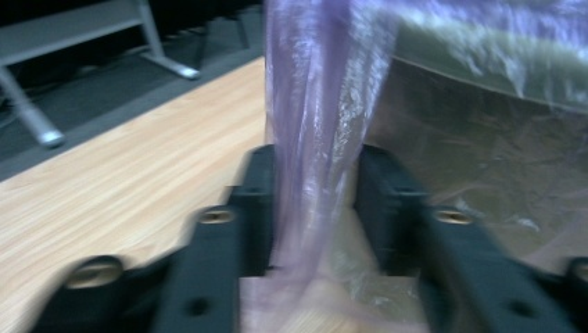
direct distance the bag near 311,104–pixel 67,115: 180.7 cm.
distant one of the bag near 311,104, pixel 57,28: Pixel 57,28.
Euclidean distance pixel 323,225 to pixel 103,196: 27.3 cm.
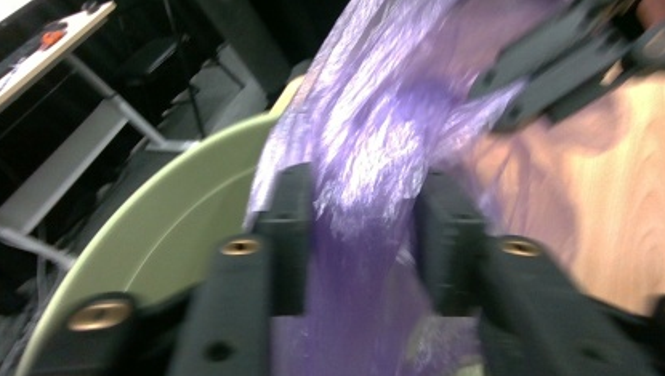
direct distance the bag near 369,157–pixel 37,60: 156.3 cm.
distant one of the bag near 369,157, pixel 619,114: Pixel 619,114.
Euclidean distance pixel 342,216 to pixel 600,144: 34.4 cm.
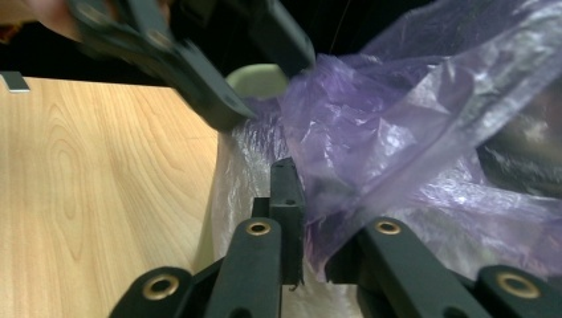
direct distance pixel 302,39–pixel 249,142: 6.7 cm.
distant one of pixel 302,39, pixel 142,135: Pixel 142,135.
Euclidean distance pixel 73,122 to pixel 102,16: 34.6 cm.
